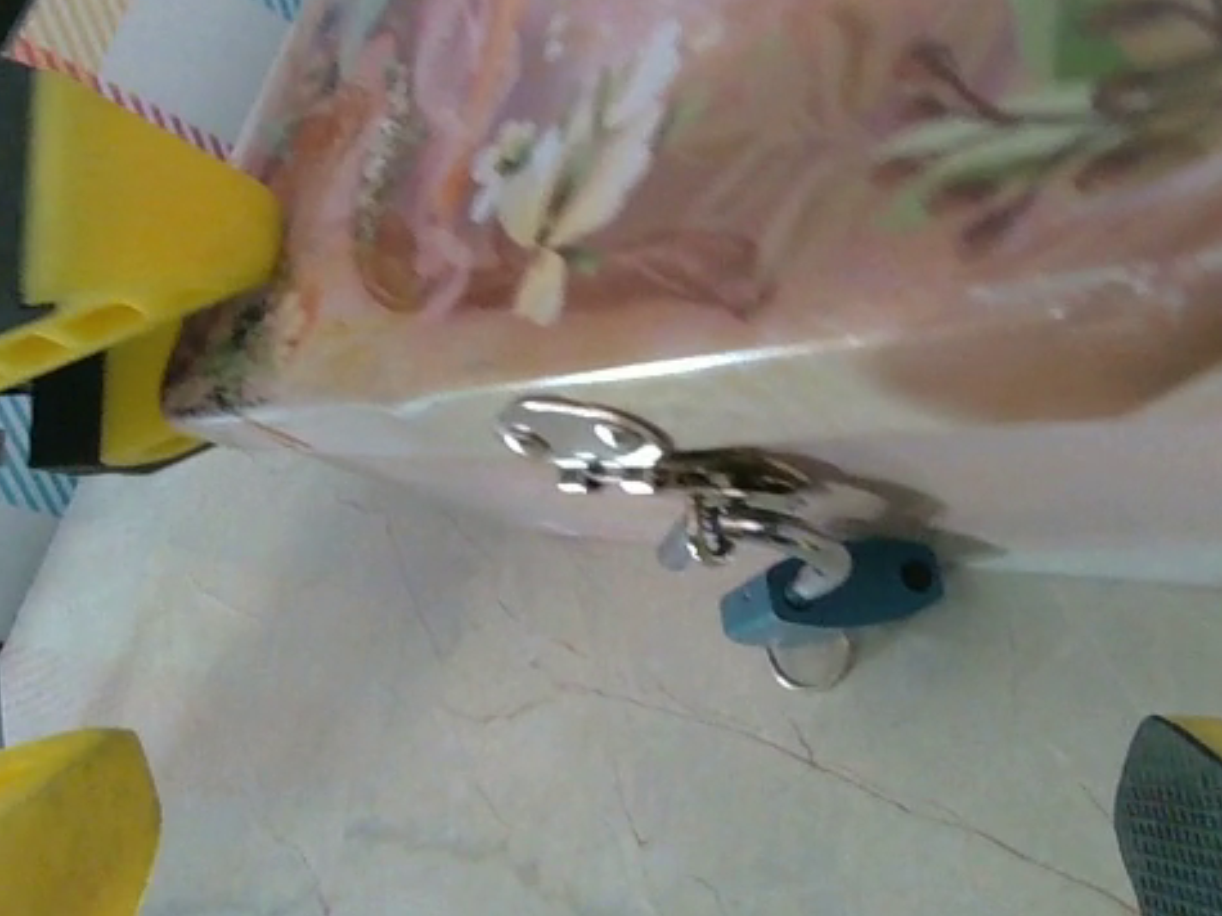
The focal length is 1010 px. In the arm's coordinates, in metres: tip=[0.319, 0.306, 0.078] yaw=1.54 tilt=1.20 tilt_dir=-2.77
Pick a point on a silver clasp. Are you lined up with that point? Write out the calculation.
Silver clasp: pixel (659, 464)
Spot straight below the gripper: (998, 851)
Gap right in the image ~ 0.006 m, after correcting for the viewing angle (in raw pixels, the point is left of the landing spot)
Gap up in the image ~ 0.029 m
Image right, in the arm's axes = (cos(yaw), sin(yaw)) = (cos(1.54), sin(1.54)) = (0.031, 1.000)
Image up, in the arm's axes = (-sin(yaw), cos(yaw)) = (-1.000, 0.031)
Move = gap right * image right + gap up * image up = 0.006 * (0.031, 1.000) + 0.029 * (-1.000, 0.031) = (-0.029, 0.007) m
Goal = tip + move = (0.319, 0.306) + (-0.029, 0.007) = (0.290, 0.313) m
Distance to move = sqrt((-0.029)**2 + 0.007**2) = 0.030 m
Lined up (within 0.02 m)? 0.030 >= 0.02, so no
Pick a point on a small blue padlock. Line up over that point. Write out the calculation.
Small blue padlock: pixel (842, 595)
Spot straight below the gripper: (998, 851)
Gap right in the image ~ -0.001 m
Gap up in the image ~ 0.028 m
Image right, in the arm's axes = (cos(yaw), sin(yaw)) = (cos(1.54), sin(1.54)) = (0.031, 1.000)
Image up, in the arm's axes = (-sin(yaw), cos(yaw)) = (-1.000, 0.031)
Move = gap right * image right + gap up * image up = -0.001 * (0.031, 1.000) + 0.028 * (-1.000, 0.031) = (-0.028, 0.000) m
Goal = tip + move = (0.319, 0.306) + (-0.028, 0.000) = (0.291, 0.306) m
Distance to move = sqrt((-0.028)**2 + 0.000**2) = 0.028 m
Lined up before the move (within 0.02 m)? 0.028 >= 0.02, so no
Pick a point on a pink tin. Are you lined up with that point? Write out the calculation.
Pink tin: pixel (791, 109)
Spot straight below the gripper: (998, 851)
Gap right in the image ~ 0.038 m, after correcting for the viewing angle (in raw pixels, the point is left of the landing spot)
Gap up in the image ~ 0.042 m
Image right, in the arm's axes = (cos(yaw), sin(yaw)) = (cos(1.54), sin(1.54)) = (0.031, 1.000)
Image up, in the arm's axes = (-sin(yaw), cos(yaw)) = (-1.000, 0.031)
Move = gap right * image right + gap up * image up = 0.038 * (0.031, 1.000) + 0.042 * (-1.000, 0.031) = (-0.041, 0.039) m
Goal = tip + move = (0.319, 0.306) + (-0.041, 0.039) = (0.278, 0.345) m
Distance to move = sqrt((-0.041)**2 + 0.039**2) = 0.057 m
Lined up (within 0.02 m)? 0.057 >= 0.02, so no
